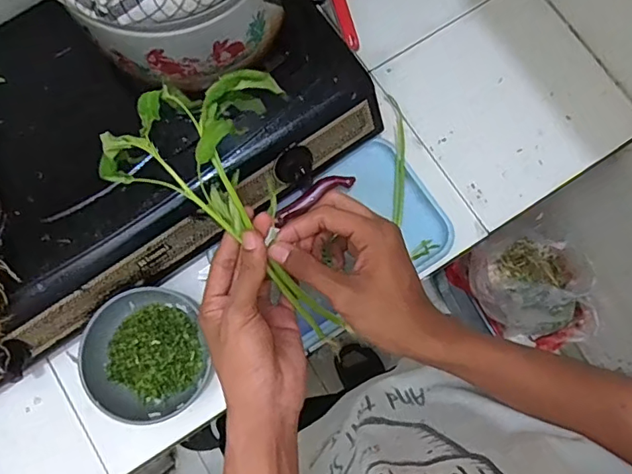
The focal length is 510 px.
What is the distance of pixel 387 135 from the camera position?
0.74 meters

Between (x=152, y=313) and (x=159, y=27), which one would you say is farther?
(x=152, y=313)

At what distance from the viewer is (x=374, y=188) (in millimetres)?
725

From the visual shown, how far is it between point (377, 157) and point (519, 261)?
1.906 ft

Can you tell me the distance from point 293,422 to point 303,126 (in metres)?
0.38

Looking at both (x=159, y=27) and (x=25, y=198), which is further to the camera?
(x=25, y=198)

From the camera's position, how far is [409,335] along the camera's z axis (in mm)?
367

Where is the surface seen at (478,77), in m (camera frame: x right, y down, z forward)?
(0.243, -0.239, 0.766)

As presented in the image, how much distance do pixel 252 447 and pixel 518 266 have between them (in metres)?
0.93

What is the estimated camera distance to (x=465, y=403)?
0.41m

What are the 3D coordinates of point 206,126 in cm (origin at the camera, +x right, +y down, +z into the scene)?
(-7.5, -7.5, 35.0)

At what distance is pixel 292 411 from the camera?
0.37 meters

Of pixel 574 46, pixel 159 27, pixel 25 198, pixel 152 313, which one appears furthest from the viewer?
pixel 574 46

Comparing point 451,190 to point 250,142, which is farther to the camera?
point 451,190

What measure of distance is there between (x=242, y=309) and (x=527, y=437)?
8.55 inches

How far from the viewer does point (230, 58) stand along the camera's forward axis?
53.2cm

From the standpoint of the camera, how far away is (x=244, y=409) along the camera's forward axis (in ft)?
1.17

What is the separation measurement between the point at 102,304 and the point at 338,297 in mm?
395

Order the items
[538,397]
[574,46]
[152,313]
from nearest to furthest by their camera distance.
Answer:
[538,397], [152,313], [574,46]

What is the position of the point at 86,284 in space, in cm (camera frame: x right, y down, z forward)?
(-27.5, 5.7, 61.5)

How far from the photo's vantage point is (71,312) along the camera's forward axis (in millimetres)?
622

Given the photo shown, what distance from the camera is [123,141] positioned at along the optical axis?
362 millimetres

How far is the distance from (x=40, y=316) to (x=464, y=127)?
617 mm
